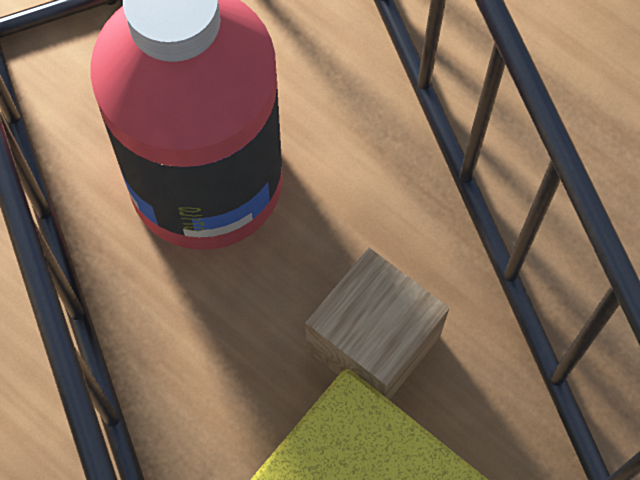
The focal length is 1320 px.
The cube @ (376, 324) — depth in cm? No need to be exact. Tell me briefly. Depth: 49 cm.
The bottle @ (192, 116) — depth in cm? No need to be exact. Tell me briefly. Depth: 44 cm.
The point at (537, 214) — depth in cm? No need to be exact. Tell me briefly. Depth: 46 cm.
The point at (548, 21) — depth in cm? No need to be exact. Tell me briefly. Depth: 58 cm.
The point at (103, 417) — depth in cm? No need to be exact. Tell me briefly. Depth: 49 cm.
